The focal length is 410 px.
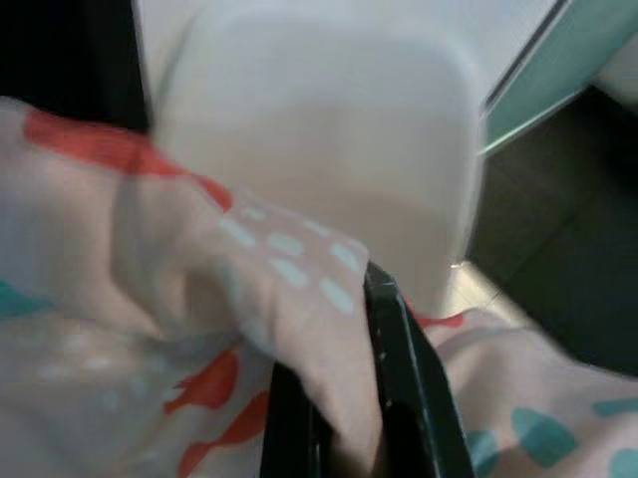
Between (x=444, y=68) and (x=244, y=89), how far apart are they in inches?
7.21

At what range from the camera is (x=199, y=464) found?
0.10 metres

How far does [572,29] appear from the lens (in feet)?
2.85

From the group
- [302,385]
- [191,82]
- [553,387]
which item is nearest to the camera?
[302,385]

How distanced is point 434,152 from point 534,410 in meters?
0.35

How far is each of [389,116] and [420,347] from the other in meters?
0.35

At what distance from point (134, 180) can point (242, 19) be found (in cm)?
29.6

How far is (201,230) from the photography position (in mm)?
76

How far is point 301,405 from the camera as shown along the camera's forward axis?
6.4 centimetres

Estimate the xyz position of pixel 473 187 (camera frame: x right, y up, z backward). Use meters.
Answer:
(0.154, 0.052, -0.416)

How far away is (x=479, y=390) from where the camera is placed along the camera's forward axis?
9.4 cm

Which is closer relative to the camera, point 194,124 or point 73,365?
point 73,365

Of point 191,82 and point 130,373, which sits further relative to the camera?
point 191,82

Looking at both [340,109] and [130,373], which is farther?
[340,109]

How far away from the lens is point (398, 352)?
0.07 meters

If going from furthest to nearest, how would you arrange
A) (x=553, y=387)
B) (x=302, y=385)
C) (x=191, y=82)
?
(x=191, y=82) > (x=553, y=387) > (x=302, y=385)

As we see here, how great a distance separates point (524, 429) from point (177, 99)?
0.34 m

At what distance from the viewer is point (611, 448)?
0.08 meters

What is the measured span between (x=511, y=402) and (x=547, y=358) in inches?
0.73

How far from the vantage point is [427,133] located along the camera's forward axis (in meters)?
0.40

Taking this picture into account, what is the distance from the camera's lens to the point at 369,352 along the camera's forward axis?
6.8 cm

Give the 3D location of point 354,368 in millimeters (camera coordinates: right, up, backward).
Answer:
(5, -21, -66)

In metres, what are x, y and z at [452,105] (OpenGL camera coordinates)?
(0.123, 0.127, -0.386)
